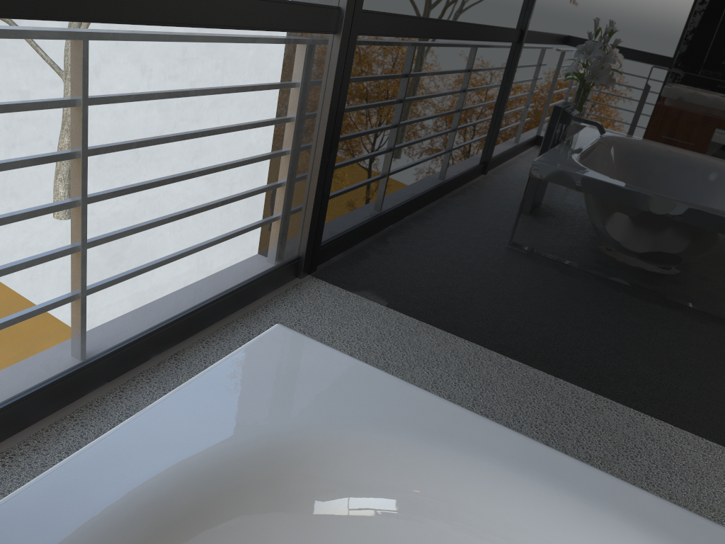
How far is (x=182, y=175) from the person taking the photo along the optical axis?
498cm

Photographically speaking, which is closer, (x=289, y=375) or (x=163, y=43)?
(x=289, y=375)

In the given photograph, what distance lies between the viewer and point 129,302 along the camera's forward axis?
318 cm

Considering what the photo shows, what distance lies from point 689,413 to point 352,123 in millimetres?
1582

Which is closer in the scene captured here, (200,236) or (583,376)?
(583,376)

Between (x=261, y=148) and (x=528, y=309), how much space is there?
214 cm

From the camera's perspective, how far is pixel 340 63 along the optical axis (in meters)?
2.32

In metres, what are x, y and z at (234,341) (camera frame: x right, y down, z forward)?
(-0.43, 0.26, 2.14)

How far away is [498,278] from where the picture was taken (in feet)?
7.60

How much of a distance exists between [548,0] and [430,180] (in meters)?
0.71

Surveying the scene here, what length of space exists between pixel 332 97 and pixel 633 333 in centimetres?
137

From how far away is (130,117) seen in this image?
3.06 meters

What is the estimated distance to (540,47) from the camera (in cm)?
202

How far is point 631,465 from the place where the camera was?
1931 millimetres

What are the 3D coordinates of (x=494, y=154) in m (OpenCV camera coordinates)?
(0.46, -0.39, 2.19)

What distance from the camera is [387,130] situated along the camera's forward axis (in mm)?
2350

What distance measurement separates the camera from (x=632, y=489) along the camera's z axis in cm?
105

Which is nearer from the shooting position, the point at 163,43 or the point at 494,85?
the point at 494,85

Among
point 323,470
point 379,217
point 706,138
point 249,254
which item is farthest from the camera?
point 249,254

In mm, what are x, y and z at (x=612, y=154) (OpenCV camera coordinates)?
(801, -358, 2016)

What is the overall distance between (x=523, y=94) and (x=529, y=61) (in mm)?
104

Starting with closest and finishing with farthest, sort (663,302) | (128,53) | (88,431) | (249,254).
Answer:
1. (88,431)
2. (663,302)
3. (128,53)
4. (249,254)

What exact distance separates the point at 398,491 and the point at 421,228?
1.49 meters
